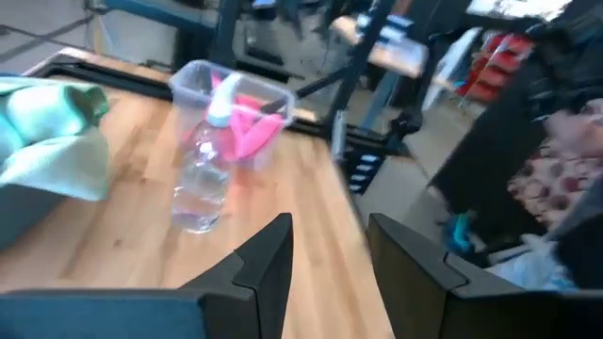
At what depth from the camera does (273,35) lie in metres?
1.443

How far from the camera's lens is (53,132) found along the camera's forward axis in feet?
1.242

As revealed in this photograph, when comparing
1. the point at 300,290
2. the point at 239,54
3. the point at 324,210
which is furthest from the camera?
the point at 239,54

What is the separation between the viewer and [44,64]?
2.361ft

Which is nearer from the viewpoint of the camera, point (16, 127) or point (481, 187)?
point (16, 127)

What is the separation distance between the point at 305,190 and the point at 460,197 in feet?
7.593

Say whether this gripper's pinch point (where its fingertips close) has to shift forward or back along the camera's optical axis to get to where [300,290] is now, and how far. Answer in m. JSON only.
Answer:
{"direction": "forward", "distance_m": 0.386}

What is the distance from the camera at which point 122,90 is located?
78.3 cm

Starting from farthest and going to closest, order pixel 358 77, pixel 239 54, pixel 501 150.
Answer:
1. pixel 501 150
2. pixel 239 54
3. pixel 358 77

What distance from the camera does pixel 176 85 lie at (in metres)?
0.588

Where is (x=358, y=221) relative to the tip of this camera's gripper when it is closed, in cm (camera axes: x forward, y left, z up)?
(58.4, -11.3, -9.3)

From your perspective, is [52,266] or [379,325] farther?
[379,325]

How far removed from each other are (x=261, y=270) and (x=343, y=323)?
1.543 feet

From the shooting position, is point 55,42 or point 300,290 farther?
point 55,42

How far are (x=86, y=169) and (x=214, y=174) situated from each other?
161 mm

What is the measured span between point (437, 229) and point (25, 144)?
2628 mm

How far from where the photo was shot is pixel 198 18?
1066 mm

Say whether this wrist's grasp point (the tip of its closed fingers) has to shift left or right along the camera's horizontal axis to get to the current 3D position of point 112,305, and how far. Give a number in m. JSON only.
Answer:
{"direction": "left", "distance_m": 0.032}

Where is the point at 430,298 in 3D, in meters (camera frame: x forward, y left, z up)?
(0.065, -0.027, -0.027)

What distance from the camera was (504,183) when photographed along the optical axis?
2179 mm

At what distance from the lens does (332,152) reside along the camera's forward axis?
36.01 inches

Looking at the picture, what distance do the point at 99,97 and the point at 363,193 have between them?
0.885 metres

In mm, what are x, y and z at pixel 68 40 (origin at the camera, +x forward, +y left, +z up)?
(2749, 2148, 1206)

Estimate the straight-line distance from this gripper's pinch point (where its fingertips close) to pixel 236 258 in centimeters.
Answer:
4.6

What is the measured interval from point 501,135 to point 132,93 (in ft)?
7.987

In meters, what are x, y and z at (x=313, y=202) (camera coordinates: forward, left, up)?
(0.694, -0.021, -0.069)

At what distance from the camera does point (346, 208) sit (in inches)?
28.23
